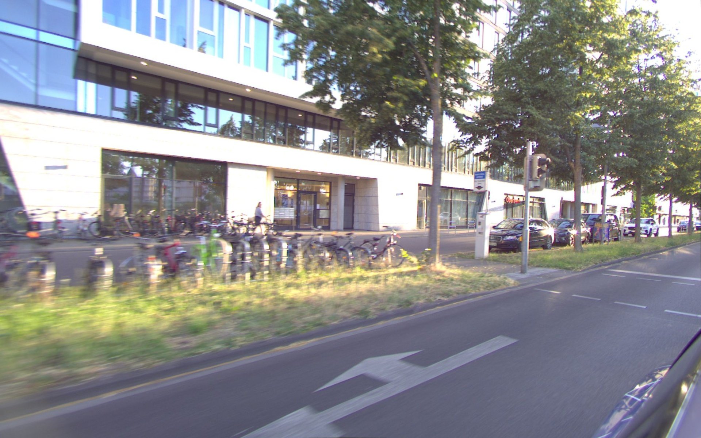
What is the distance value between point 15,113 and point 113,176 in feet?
12.3

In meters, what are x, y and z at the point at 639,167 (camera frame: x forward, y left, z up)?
(19.29, -15.61, 2.41)

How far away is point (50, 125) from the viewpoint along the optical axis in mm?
13993

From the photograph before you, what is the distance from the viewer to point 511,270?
10.0 metres

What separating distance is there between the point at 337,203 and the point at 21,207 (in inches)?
663

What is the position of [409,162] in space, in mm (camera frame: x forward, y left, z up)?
(27747, -4843, 3825)

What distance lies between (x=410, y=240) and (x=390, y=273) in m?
10.9

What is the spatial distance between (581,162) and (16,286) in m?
17.2

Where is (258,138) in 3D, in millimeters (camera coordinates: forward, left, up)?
(20614, 4949, 4172)

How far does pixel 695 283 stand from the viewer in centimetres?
857

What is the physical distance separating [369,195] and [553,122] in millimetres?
13909

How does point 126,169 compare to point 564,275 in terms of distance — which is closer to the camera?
point 564,275

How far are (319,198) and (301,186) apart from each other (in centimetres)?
278

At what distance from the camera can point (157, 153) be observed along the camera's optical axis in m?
16.6

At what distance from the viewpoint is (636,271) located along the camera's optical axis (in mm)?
10386

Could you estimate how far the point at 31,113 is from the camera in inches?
536

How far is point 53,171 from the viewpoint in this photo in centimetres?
1410

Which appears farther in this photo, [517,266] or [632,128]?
[632,128]

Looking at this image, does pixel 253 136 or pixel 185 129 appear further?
pixel 253 136

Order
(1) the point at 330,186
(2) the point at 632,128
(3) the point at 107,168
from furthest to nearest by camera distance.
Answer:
(1) the point at 330,186, (2) the point at 632,128, (3) the point at 107,168

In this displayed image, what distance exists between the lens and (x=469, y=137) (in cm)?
1483

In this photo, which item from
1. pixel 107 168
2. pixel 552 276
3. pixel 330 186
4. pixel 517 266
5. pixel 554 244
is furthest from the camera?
pixel 330 186

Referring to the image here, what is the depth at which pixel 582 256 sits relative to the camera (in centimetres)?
1208
